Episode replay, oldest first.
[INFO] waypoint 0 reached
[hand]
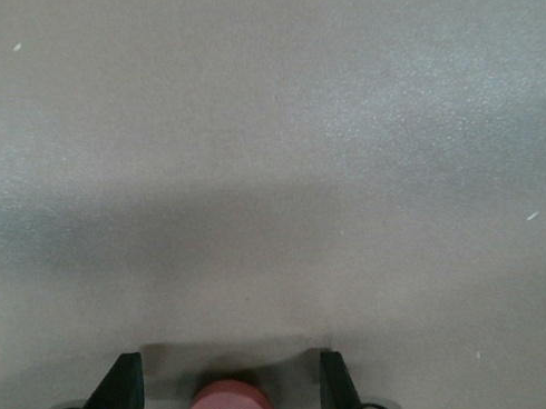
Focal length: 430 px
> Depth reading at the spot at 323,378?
143 mm
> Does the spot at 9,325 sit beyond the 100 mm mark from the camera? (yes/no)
yes
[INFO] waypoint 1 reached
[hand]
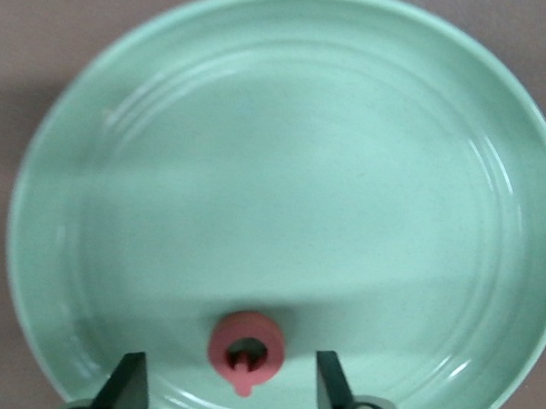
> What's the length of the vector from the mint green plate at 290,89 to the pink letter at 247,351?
108 mm
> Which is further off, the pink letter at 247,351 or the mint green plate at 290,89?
the pink letter
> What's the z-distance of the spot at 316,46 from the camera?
144 mm
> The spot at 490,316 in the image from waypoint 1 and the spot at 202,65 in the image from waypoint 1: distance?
145 mm
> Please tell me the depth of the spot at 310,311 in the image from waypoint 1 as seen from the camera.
178 mm
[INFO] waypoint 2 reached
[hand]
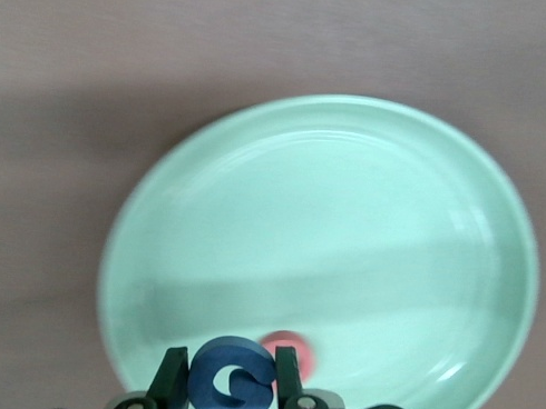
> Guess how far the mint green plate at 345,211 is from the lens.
204 mm
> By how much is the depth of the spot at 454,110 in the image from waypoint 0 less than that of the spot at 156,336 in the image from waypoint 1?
28 mm
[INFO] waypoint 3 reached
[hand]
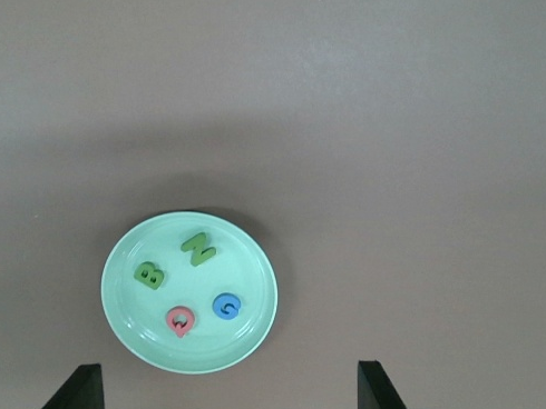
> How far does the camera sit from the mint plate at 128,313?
494 mm
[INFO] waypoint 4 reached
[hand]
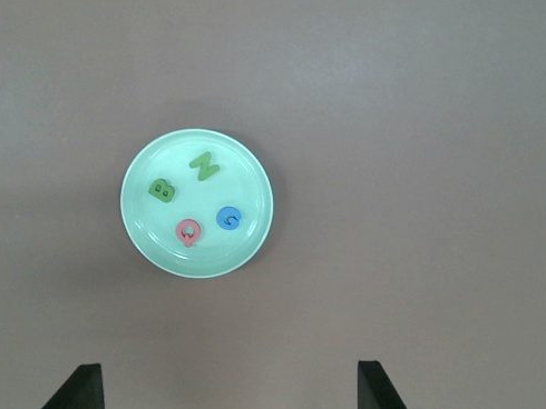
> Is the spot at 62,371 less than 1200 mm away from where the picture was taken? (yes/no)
yes
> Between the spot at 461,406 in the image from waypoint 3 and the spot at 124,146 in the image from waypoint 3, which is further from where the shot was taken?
the spot at 461,406 in the image from waypoint 3
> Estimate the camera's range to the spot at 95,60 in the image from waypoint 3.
442 mm
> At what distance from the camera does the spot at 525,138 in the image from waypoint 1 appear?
143 mm
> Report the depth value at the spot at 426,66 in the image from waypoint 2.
190 mm
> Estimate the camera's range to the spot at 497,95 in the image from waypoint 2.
196 mm
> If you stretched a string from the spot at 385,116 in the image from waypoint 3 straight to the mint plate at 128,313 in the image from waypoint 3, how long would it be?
363 mm
